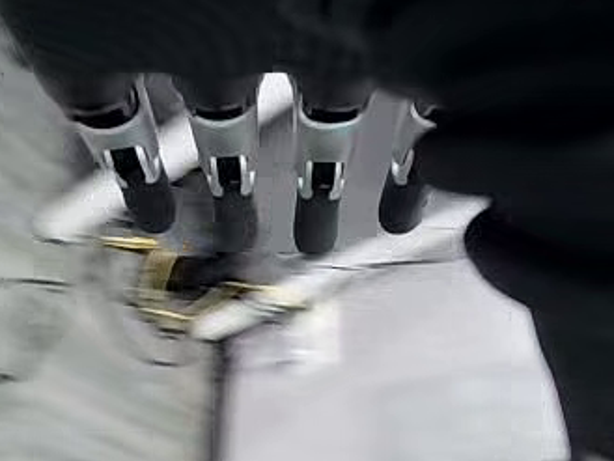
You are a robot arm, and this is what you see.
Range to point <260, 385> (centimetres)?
102.5 centimetres

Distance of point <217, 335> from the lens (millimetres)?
1095 millimetres

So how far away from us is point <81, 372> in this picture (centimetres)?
84.3 centimetres

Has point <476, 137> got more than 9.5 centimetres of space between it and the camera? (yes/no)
no

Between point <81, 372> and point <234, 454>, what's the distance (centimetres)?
29.9 centimetres

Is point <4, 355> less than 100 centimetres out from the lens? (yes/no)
yes

